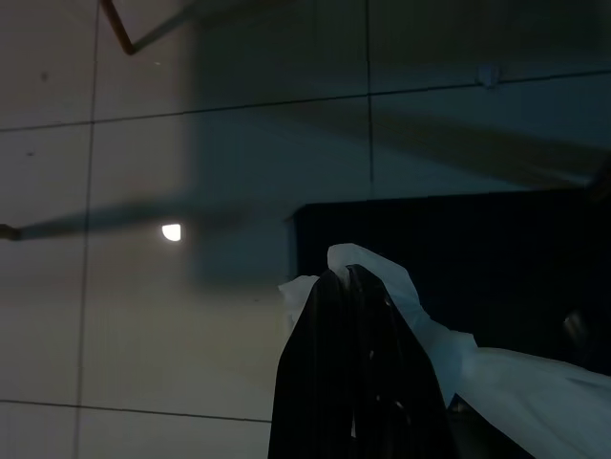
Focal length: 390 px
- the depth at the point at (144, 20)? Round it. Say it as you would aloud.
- eighty centimetres
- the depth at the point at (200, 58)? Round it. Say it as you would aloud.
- seventy-eight centimetres
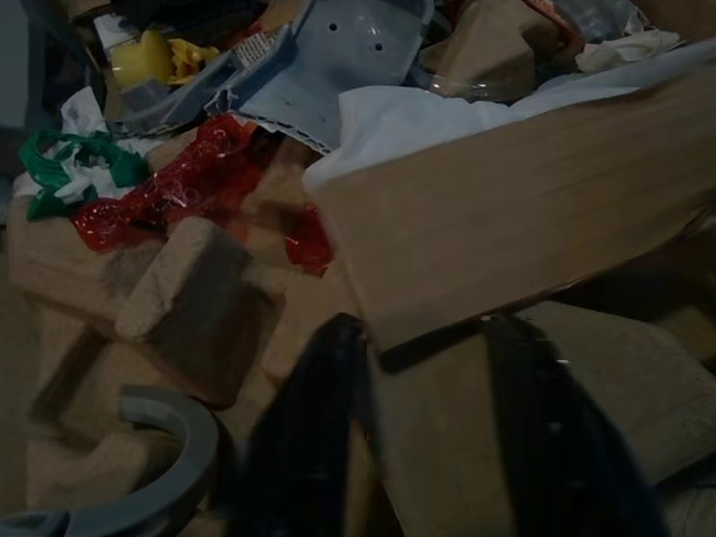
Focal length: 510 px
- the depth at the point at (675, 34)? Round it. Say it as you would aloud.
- seventeen centimetres
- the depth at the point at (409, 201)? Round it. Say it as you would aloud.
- twelve centimetres
